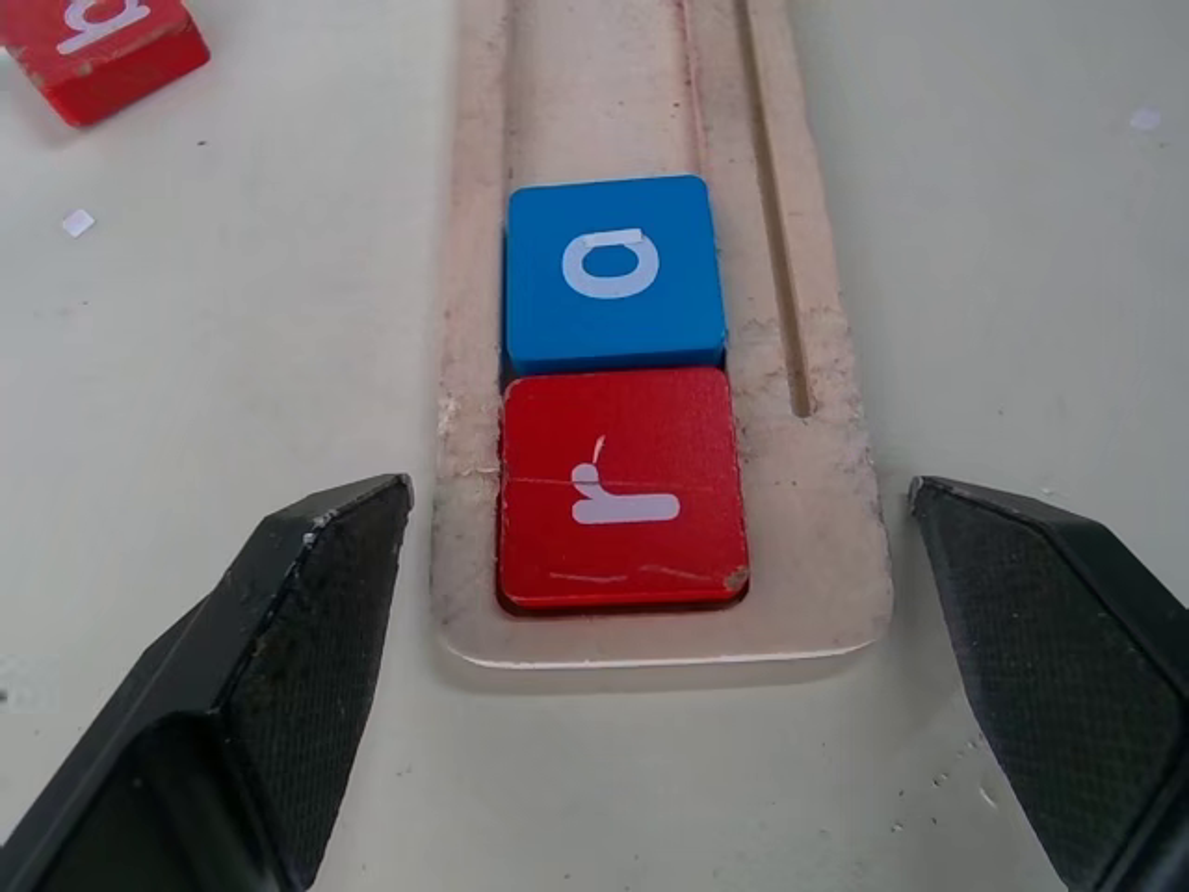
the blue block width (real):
29 mm
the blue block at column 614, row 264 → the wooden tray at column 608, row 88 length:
45 mm
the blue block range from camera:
102 mm
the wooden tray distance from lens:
127 mm
